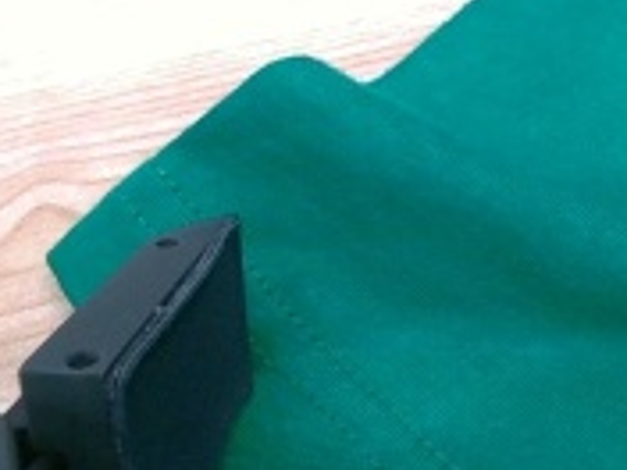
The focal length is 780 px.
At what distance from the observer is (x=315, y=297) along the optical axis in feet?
0.329

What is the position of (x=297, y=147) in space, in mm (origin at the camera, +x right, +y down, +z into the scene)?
(-2, -13, 115)

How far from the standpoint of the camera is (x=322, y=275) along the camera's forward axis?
0.101 meters

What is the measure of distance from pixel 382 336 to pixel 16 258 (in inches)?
2.37

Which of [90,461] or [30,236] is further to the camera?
[30,236]

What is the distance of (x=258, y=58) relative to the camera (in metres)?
0.138

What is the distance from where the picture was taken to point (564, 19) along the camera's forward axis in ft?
0.430

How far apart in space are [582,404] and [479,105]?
5.3 cm

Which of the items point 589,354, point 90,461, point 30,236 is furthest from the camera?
point 30,236

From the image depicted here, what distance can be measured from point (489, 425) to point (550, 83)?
6.3 centimetres

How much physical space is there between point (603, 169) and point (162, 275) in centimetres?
7.0

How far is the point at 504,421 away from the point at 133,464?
42 mm

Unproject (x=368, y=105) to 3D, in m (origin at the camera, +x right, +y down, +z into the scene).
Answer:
(0.009, -0.021, 0.124)

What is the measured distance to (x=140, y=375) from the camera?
0.071 m

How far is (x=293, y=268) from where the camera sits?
0.336 ft

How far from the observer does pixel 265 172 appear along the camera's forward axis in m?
0.112

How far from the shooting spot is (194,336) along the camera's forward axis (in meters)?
0.082

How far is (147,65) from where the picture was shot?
141 mm

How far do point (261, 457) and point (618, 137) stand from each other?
7.3 centimetres

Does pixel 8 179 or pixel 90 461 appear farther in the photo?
pixel 8 179

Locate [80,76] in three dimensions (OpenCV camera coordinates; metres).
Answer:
(-0.039, -0.027, 0.141)

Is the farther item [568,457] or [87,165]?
[87,165]

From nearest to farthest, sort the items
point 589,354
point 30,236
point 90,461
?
1. point 90,461
2. point 589,354
3. point 30,236
